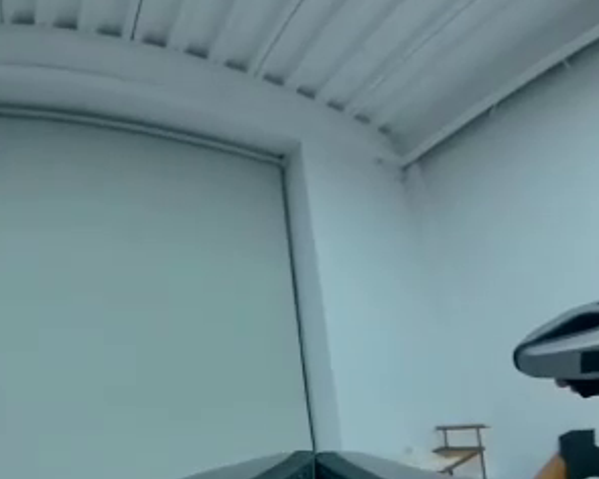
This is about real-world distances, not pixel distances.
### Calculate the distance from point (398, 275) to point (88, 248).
170.6 centimetres

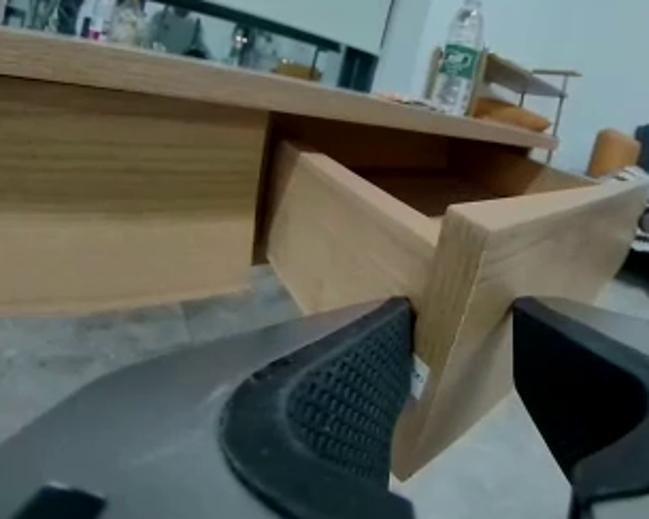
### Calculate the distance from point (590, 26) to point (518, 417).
192.6 centimetres

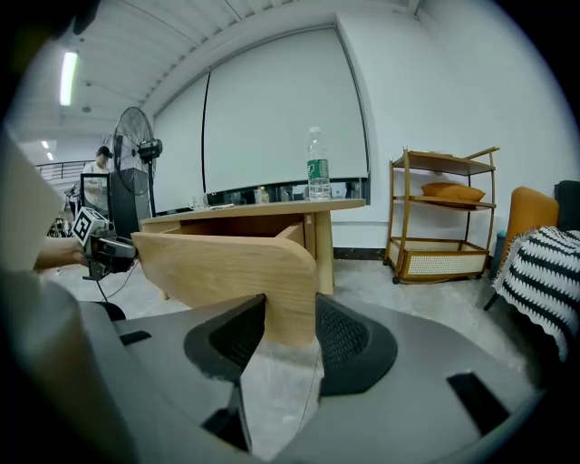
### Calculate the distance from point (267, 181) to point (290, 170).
23.7 centimetres

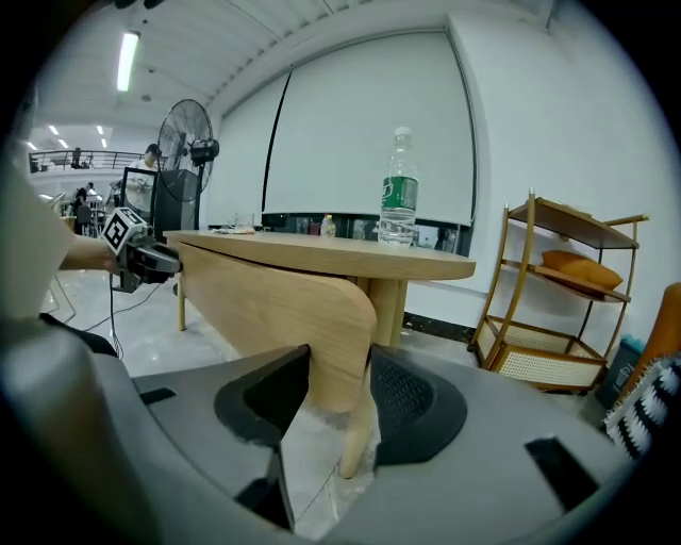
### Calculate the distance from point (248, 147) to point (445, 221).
224.7 centimetres

